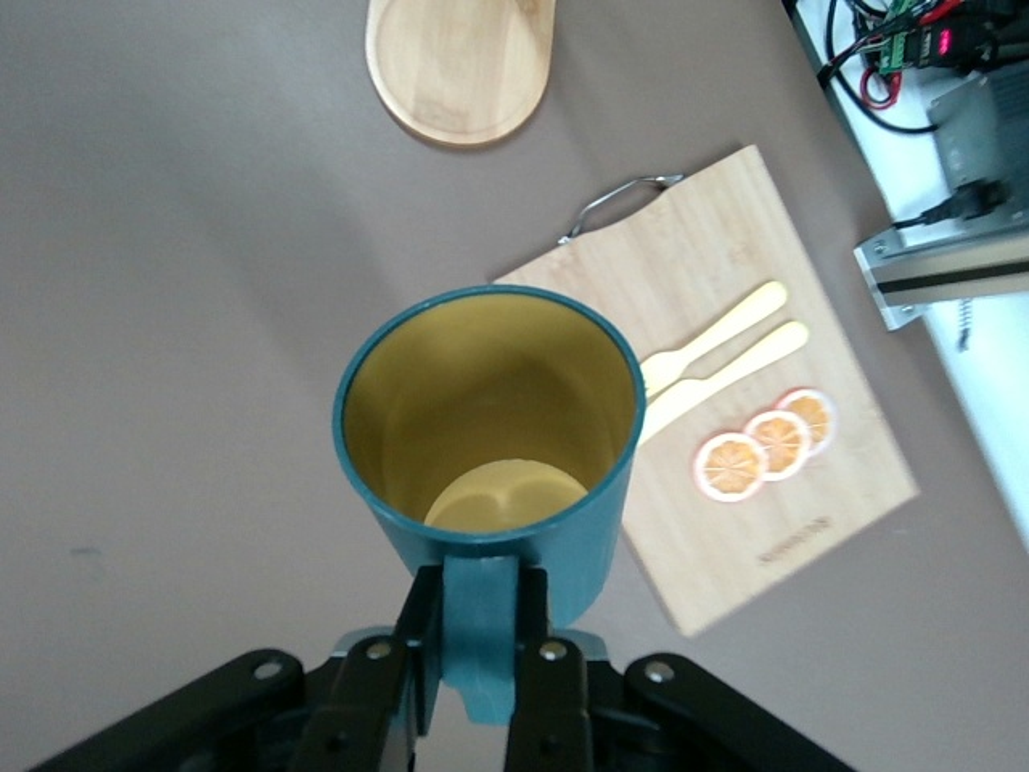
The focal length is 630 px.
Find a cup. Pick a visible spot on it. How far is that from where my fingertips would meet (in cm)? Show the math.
Where the fingertips would meet: pixel (480, 628), depth: about 16.4 cm
Cup: pixel (487, 414), depth: about 21.2 cm
Forward = object depth - fingertip depth = 21.2 - 16.4 = 4.8 cm
Right of the fingertips: about 0.0 cm
Down from the fingertips: about -5.5 cm
Total distance = sqrt(forward^2 + right^2 + down^2) = sqrt(4.8^2 + 0.0^2 + (-5.5)^2) = 7.3 cm
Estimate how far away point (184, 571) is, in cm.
46.4
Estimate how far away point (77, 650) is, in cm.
45.6
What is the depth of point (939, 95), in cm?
54.2
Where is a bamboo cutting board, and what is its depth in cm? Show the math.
Location: (663, 272)
Opposite edges: (629, 217), (802, 565)
Size in pixels = sqrt((802 - 629)^2 + (565 - 217)^2) = 389 px
Physical size: about 32.9 cm
Distance = focal length * physical size / size in pixels = 630 * 32.9 / 389 = 53.3 cm
